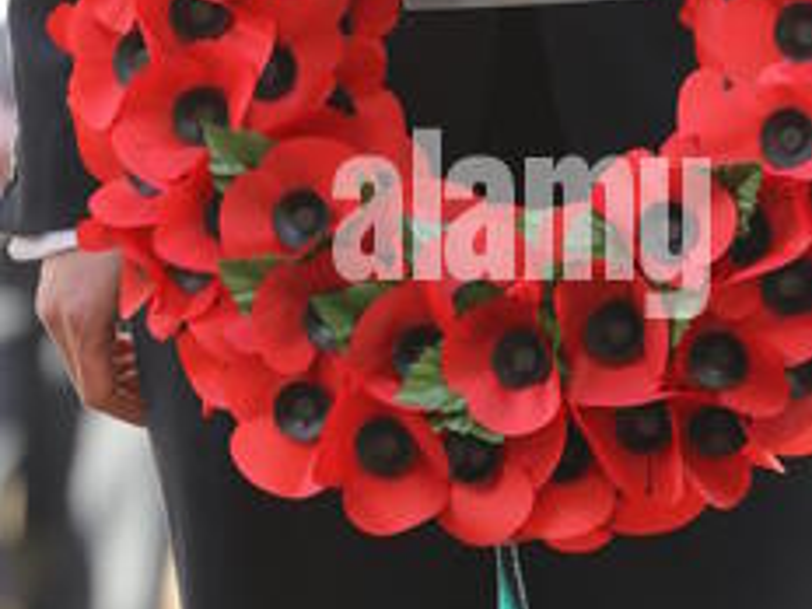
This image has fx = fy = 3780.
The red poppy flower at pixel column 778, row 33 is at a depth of 175 cm.
